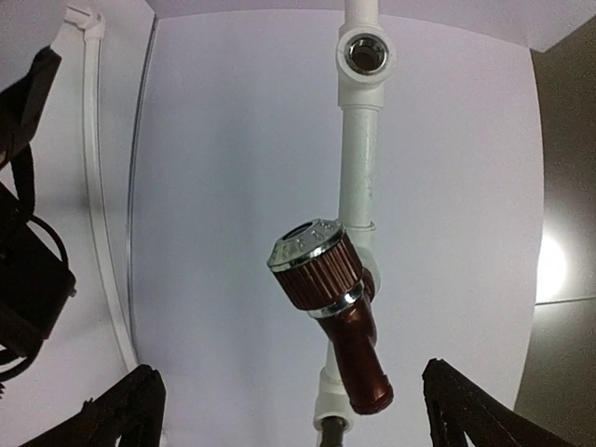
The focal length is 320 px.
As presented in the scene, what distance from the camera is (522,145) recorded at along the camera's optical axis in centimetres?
60.0

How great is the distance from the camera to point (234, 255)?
2.060 ft

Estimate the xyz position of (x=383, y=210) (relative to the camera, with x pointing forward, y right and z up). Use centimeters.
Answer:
(61.6, 18.1, 2.6)

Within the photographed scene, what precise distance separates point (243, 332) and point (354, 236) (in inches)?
18.71

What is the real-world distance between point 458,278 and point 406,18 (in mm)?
598

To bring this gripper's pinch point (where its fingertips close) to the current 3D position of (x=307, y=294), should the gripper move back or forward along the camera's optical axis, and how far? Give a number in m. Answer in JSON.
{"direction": "forward", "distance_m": 0.038}

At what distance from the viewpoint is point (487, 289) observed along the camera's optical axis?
60.8 cm

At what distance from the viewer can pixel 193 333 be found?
2.081 ft

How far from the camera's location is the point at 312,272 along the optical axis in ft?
0.423

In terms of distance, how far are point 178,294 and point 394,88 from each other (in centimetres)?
62.8

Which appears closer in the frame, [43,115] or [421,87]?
[43,115]

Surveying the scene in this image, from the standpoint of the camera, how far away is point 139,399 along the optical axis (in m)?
0.077

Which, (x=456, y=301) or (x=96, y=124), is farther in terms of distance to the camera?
(x=456, y=301)

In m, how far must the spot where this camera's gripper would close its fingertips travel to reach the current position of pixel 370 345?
0.051

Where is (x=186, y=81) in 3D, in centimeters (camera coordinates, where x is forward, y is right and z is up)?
(62.6, -22.7, 31.0)

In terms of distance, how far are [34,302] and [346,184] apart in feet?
0.673

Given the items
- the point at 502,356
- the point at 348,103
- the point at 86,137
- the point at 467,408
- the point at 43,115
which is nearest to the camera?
the point at 467,408

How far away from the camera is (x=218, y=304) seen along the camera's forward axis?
63.1cm

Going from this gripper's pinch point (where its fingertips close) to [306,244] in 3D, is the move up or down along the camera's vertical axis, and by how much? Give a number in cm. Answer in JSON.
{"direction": "up", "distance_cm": 4.3}

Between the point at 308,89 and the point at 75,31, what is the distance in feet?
1.476

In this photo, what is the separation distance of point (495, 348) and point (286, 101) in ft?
2.389

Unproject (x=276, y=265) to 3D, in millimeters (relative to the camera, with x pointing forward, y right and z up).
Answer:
(136, -6, -18)

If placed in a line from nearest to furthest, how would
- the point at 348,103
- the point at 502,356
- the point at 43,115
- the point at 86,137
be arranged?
the point at 348,103, the point at 43,115, the point at 86,137, the point at 502,356

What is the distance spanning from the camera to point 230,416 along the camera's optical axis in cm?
63.4

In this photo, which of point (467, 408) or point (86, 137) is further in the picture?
point (86, 137)

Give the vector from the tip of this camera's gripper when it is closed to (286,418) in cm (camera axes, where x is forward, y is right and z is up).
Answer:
(53.5, -1.3, -38.3)

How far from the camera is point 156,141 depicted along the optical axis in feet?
2.068
